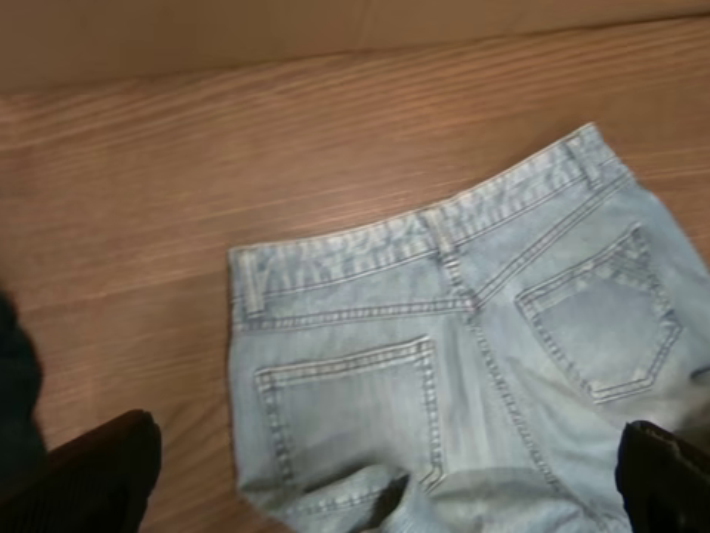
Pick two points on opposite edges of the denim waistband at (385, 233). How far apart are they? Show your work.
Physical span: about 35.2 cm
Endpoints: (233, 287), (613, 154)
Span in pixels = sqrt((613 - 233)^2 + (287 - 154)^2) = 403 px
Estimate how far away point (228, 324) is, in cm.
36.3
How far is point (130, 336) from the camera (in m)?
0.348
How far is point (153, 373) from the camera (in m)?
0.347
